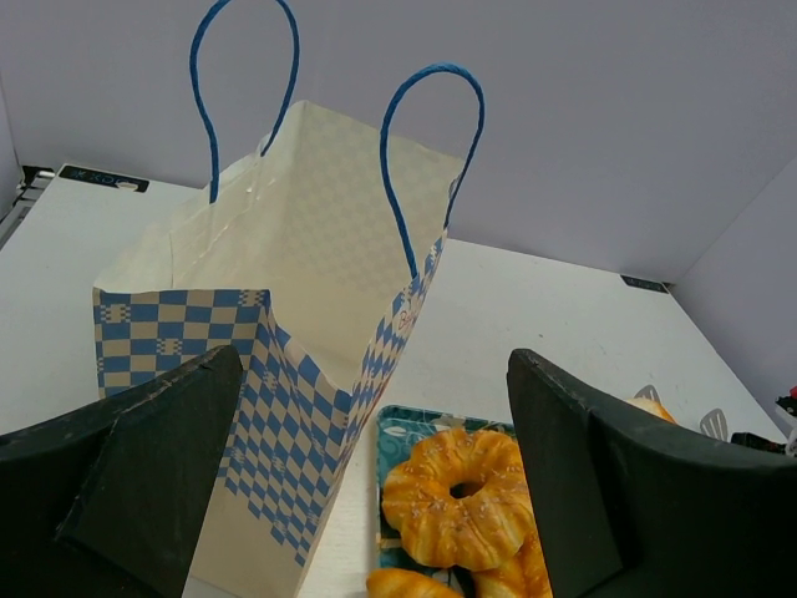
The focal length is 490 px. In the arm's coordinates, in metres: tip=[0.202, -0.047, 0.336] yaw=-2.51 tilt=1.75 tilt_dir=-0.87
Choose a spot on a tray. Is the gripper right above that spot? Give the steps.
Tray: at (402, 426)
Going straight down, the gripper lands: below the image
Offset right in the image ≈ 0.127 m
Offset up in the image ≈ 0.224 m
Image right, in the arm's axes = (cos(yaw), sin(yaw)) = (cos(-2.51), sin(-2.51)) = (-0.807, -0.590)
Image up, in the arm's axes = (-sin(yaw), cos(yaw)) = (0.590, -0.807)
Move = offset right · image right + offset up · image up = 0.127 · (-0.807, -0.590) + 0.224 · (0.590, -0.807) = (0.030, -0.256) m
New position = tip + move = (0.202, -0.047) + (0.030, -0.256) = (0.232, -0.303) m
Length of the move = √(0.030² + (-0.256)²) = 0.258 m
Lined up (within 0.02 m)? 0.258 ≥ 0.02, so no
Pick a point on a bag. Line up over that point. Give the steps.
Bag: at (287, 262)
Going straight down, the gripper lands: below the image
Offset right in the image ≈ -0.039 m
Offset up in the image ≈ 0.319 m
Image right, in the arm's axes = (cos(yaw), sin(yaw)) = (cos(-2.51), sin(-2.51)) = (-0.807, -0.590)
Image up, in the arm's axes = (-sin(yaw), cos(yaw)) = (0.590, -0.807)
Move = offset right · image right + offset up · image up = -0.039 · (-0.807, -0.590) + 0.319 · (0.590, -0.807) = (0.220, -0.234) m
New position = tip + move = (0.202, -0.047) + (0.220, -0.234) = (0.422, -0.281) m
Length of the move = √(0.220² + (-0.234)²) = 0.321 m
Lined up before the move (within 0.02 m)? 0.321 ≥ 0.02, so no
